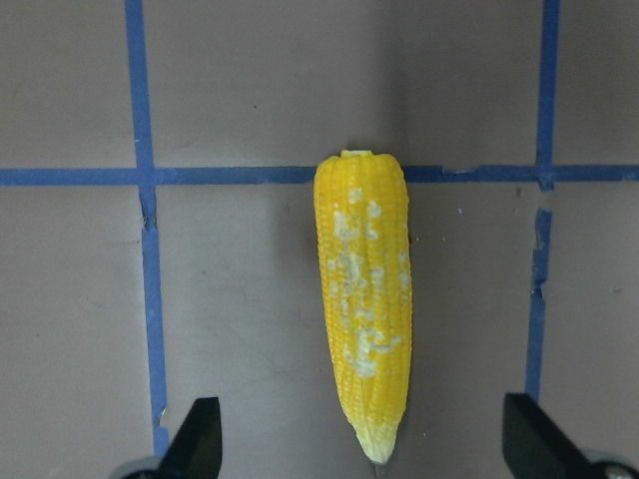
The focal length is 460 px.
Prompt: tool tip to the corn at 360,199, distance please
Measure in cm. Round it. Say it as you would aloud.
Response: Eleven centimetres

